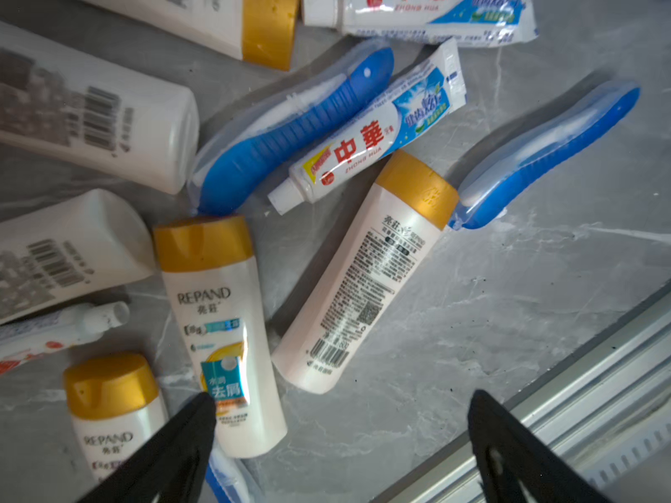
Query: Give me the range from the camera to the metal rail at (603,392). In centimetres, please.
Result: That's 21 centimetres.
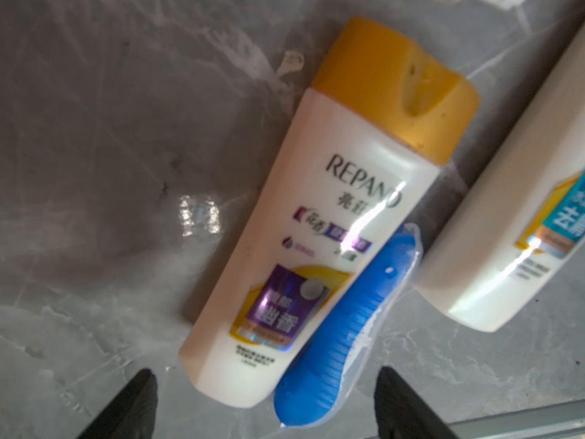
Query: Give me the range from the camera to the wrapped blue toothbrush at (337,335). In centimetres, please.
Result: That's 13 centimetres.
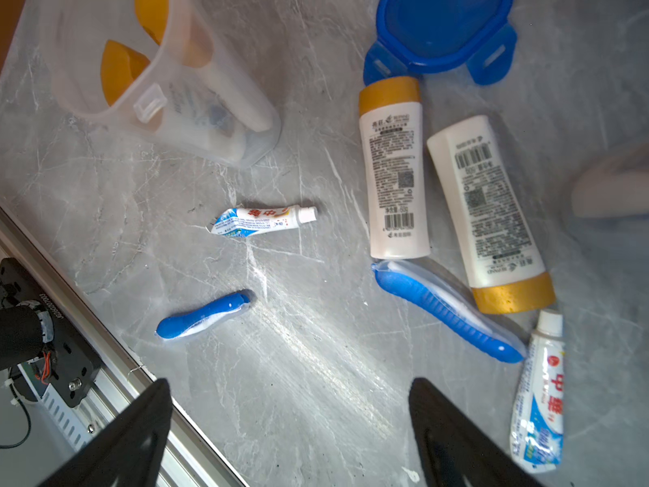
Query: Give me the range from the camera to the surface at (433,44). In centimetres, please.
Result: That's 20 centimetres.
